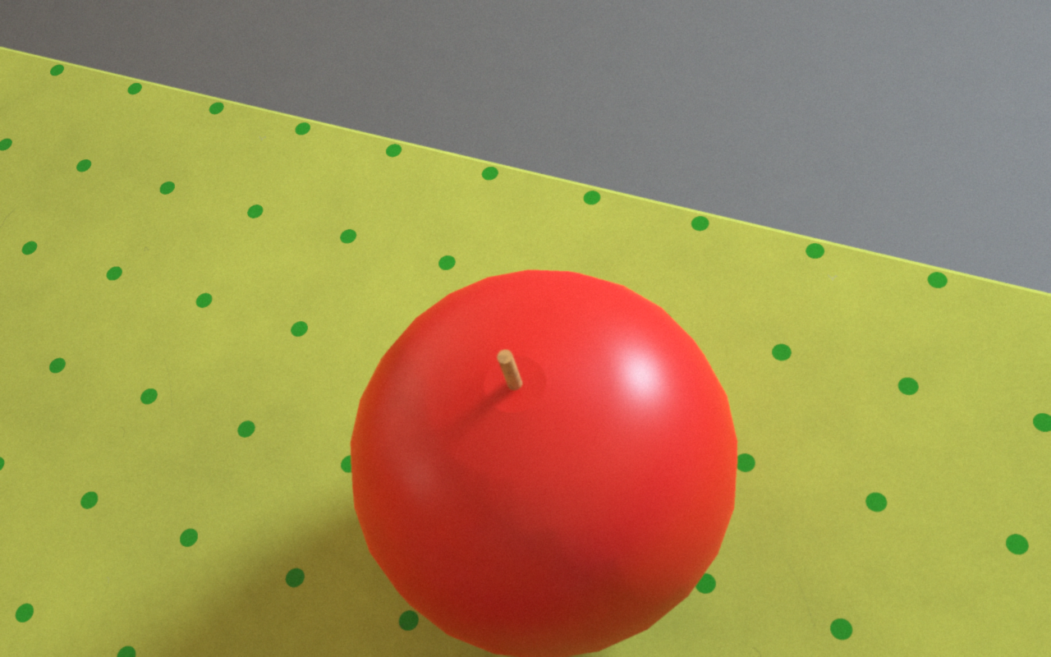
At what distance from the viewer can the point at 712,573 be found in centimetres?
24.7

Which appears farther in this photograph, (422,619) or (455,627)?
(422,619)

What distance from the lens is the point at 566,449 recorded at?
19.3 cm

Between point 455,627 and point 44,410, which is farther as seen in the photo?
point 44,410

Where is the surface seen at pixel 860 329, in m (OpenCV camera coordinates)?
(0.078, 0.000, 0.269)

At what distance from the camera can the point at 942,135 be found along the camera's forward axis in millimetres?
1152

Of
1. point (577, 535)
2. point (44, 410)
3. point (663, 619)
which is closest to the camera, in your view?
point (577, 535)

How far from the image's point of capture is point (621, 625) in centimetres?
20.5

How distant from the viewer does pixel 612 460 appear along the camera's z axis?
0.194m

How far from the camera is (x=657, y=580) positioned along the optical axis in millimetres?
202

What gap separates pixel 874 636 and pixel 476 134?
1051mm

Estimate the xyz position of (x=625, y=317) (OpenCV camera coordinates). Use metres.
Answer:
(0.018, -0.002, 0.209)

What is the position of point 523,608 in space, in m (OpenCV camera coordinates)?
(0.000, 0.048, 0.198)

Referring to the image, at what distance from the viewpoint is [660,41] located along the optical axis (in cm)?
126.6

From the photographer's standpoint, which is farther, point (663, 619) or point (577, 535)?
point (663, 619)

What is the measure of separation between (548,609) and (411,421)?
40mm

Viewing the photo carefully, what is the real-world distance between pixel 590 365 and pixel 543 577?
37mm

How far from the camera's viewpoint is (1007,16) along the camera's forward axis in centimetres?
120.9

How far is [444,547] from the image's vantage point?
0.197 meters

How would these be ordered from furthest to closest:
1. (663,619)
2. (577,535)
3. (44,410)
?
(44,410), (663,619), (577,535)

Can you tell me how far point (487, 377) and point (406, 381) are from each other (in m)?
0.017

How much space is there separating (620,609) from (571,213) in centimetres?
12.3

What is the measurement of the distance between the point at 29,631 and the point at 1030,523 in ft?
0.728
